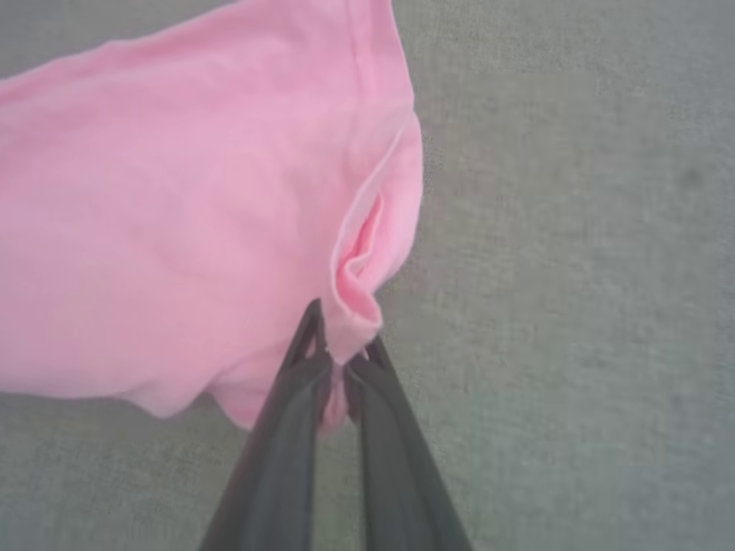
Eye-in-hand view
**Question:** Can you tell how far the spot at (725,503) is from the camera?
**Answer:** 13.3 cm

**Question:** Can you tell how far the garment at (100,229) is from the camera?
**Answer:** 14.3 cm

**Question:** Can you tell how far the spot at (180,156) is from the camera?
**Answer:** 15.3 cm

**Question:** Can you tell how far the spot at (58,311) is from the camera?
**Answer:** 13.3 cm

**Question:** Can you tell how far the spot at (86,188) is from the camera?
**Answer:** 14.7 cm

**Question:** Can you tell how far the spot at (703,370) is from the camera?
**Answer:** 14.6 cm

